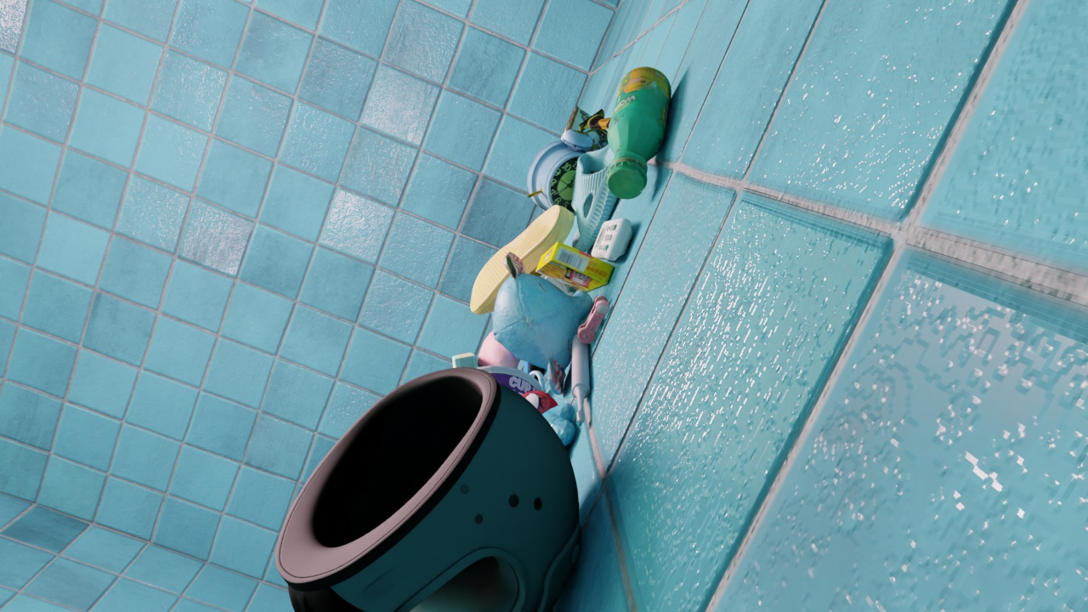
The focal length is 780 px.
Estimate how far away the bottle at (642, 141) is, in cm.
93.5
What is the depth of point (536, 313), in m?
0.92
